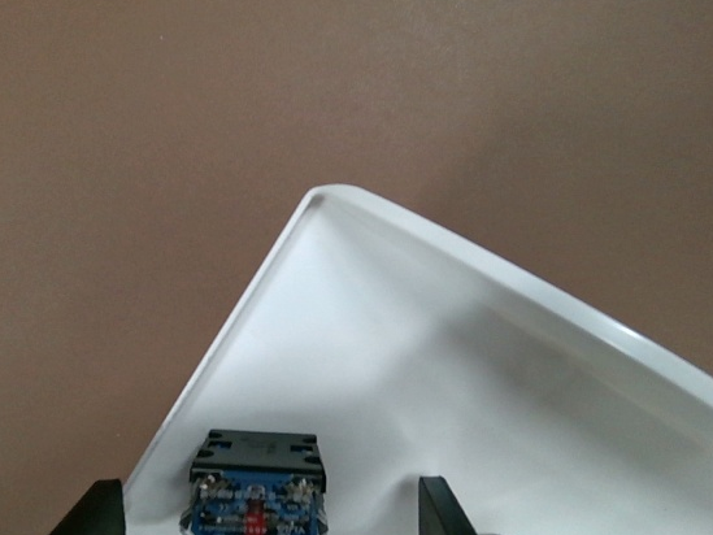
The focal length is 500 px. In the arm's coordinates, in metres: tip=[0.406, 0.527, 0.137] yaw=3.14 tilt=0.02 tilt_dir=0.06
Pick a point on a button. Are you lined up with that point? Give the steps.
Button: pixel (257, 531)
Going straight down, the gripper lands at: (271, 487)
Error right in the image ≈ 0.000 m
Error up in the image ≈ 0.007 m (as if seen from straight overhead; perspective puts the point's pixel below the landing spot)
Image right, in the arm's axes = (cos(yaw), sin(yaw)) = (cos(3.14), sin(3.14)) = (-1.000, 0.002)
Image up, in the arm's axes = (-sin(yaw), cos(yaw)) = (-0.002, -1.000)
Move = error right * image right + error up * image up = 0.000 * (-1.000, 0.002) + 0.007 * (-0.002, -1.000) = (0.000, -0.007) m
Target = tip + move = (0.406, 0.527) + (0.000, -0.007) = (0.406, 0.520) m
Length of the move = sqrt(0.000^2 + (-0.007)^2) = 0.007 m
Lined up (within 0.02 m)? 0.007 < 0.02, so yes
